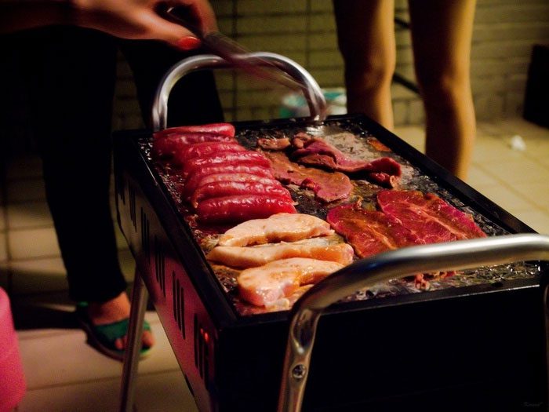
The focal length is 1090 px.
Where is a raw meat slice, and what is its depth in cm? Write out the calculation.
Location: (282, 252)
Edge pixels: (207, 257), (351, 249)
Apparent size = √((351 − 207)² + (257 − 249)²) = 144 px
Real size ≈ 16.1 cm
Distance from the camera = focal length × real size ÷ apparent size = 1090 × 16.1 ÷ 144 = 121.9 cm
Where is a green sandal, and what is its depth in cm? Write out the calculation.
Location: (107, 333)
Edge pixels: (74, 312), (147, 355)
Apparent size = √((147 − 74)² + (355 − 312)²) = 85 px
Real size ≈ 14.6 cm
Distance from the camera = focal length × real size ÷ apparent size = 1090 × 14.6 ÷ 85 = 187.2 cm
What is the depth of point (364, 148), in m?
1.526
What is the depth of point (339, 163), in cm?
145.6
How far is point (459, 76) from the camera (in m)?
1.841
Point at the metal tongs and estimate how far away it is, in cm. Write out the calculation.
Location: (232, 51)
Edge pixels: (160, 9), (299, 90)
Apparent size = √((299 − 160)² + (90 − 9)²) = 161 px
Real size ≈ 18.1 cm
Distance from the camera = focal length × real size ÷ apparent size = 1090 × 18.1 ÷ 161 = 122.5 cm
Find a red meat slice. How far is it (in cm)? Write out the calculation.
Location: (428, 216)
Edge pixels: (377, 197), (485, 236)
Apparent size = √((485 − 377)² + (236 − 197)²) = 115 px
Real size ≈ 13.7 cm
Distance from the camera = focal length × real size ÷ apparent size = 1090 × 13.7 ÷ 115 = 129.9 cm
